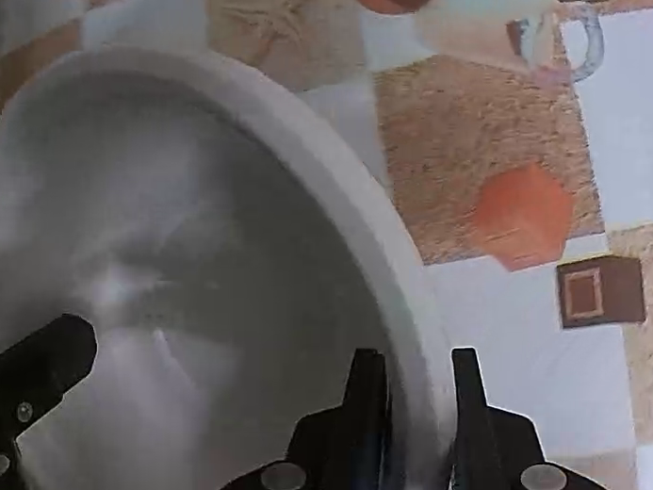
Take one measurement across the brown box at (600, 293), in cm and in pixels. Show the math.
Actual size ~ 1.9 cm
Edges: (598, 256), (603, 323)
Apparent size = sqrt((603 - 598)**2 + (323 - 256)**2) = 67 px
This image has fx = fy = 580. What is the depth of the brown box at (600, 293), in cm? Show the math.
Depth = focal length * actual size / apparent size = 580 * 1.9 / 67 = 16.4 cm
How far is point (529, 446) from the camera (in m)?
0.09
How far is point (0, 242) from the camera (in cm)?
12.0
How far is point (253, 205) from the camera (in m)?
0.13
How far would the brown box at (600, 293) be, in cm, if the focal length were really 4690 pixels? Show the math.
Depth = focal length * actual size / apparent size = 4690 * 1.9 / 67 = 133.0 cm
